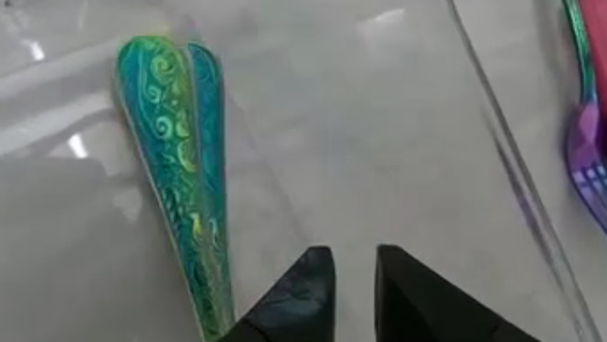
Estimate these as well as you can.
The distance between the camera and point (432,20) comes out to 20 centimetres.
The image puts point (602,6) at a depth of 22 centimetres.
The depth at point (11,287) is 14 centimetres.
